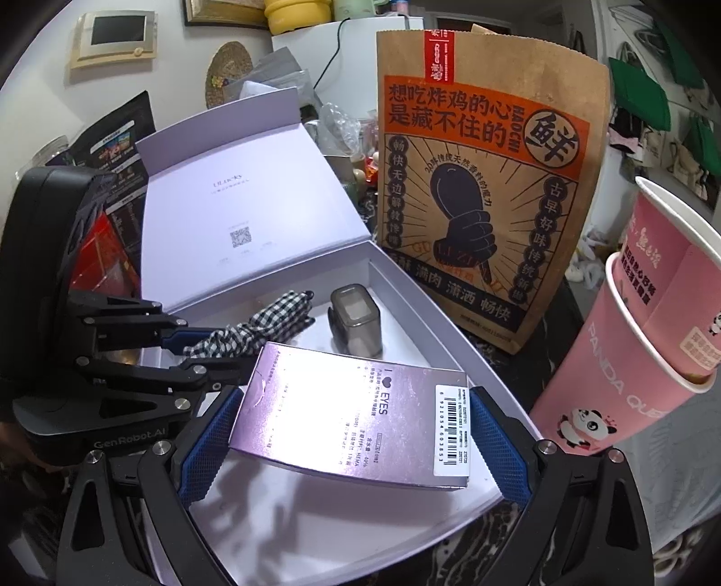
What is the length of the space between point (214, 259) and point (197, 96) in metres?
0.67

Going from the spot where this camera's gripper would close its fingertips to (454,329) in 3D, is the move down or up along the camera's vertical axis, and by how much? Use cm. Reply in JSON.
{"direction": "up", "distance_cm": 2.3}

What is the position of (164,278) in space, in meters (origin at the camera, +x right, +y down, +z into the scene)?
(-0.176, -0.027, 0.212)

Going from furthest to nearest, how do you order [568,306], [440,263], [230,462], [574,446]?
[568,306] > [440,263] > [230,462] > [574,446]

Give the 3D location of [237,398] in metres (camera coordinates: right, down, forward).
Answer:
(-0.048, 0.037, 0.101)

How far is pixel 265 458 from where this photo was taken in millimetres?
85

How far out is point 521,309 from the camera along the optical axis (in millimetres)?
181

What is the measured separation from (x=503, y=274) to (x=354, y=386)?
0.14 meters

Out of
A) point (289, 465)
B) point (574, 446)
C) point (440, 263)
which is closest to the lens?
point (289, 465)

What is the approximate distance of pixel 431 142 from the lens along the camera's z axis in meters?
0.16

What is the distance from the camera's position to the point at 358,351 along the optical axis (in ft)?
0.70

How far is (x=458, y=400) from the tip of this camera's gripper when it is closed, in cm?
4.9

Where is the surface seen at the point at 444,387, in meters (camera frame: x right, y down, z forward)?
(0.036, 0.032, 0.103)

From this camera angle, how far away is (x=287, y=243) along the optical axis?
0.23m

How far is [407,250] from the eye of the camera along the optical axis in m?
0.23

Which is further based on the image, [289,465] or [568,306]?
[568,306]

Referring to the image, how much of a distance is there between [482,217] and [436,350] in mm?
99

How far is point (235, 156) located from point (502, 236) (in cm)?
30.1

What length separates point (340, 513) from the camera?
0.14m

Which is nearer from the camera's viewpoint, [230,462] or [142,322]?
[142,322]

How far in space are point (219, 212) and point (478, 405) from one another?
0.27 metres

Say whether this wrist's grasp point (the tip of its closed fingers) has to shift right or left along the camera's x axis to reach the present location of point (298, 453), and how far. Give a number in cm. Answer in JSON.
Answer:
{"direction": "left", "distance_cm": 2.1}

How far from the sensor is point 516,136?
117mm

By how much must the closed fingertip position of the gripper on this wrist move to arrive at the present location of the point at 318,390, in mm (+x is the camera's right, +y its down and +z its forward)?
(-15, -5, -26)

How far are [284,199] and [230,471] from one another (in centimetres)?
24.2

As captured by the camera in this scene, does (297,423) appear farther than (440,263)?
No

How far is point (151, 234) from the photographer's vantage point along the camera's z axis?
9.02 inches
